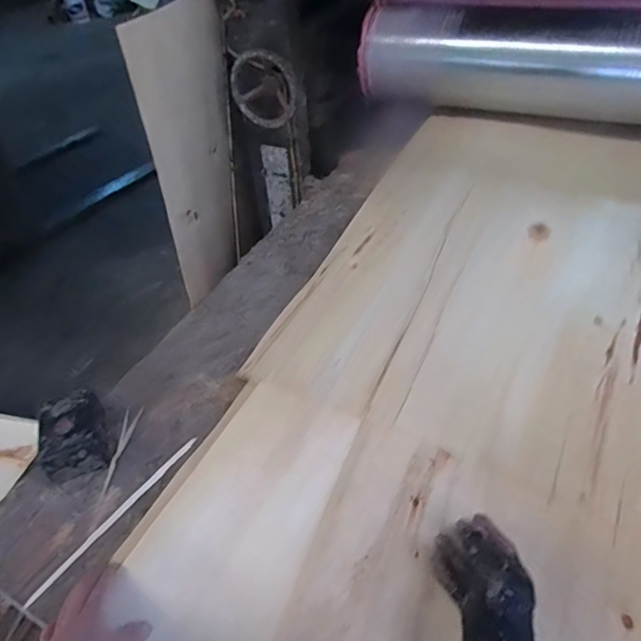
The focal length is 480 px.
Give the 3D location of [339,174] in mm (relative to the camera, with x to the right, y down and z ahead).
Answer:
(52, -388, 1276)

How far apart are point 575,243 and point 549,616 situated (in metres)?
0.63

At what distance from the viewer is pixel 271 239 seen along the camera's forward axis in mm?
1034

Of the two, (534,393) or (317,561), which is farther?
(534,393)

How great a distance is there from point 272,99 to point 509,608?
107.8 cm

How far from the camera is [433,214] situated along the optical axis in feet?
3.13

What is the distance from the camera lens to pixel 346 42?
132.8cm

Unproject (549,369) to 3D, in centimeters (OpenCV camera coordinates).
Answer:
(33.4, 7.2, 69.4)

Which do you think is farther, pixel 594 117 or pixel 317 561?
pixel 594 117

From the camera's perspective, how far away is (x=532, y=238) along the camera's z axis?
2.920 feet

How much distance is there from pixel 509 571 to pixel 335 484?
225 mm

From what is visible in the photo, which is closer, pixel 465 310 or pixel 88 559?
pixel 88 559

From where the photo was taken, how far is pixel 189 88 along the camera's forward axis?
107.0cm

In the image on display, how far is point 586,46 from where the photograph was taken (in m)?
1.04

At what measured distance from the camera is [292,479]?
0.61m

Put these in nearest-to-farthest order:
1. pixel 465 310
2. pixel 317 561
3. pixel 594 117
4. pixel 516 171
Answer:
pixel 317 561, pixel 465 310, pixel 516 171, pixel 594 117

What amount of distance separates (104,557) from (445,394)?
1.565ft

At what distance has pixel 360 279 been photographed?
0.86 m

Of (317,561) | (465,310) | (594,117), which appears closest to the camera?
(317,561)

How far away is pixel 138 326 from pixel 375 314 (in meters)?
1.56

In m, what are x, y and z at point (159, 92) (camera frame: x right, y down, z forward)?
(-0.336, -0.477, 1.009)

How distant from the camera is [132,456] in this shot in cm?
67.4

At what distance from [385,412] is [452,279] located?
291 mm
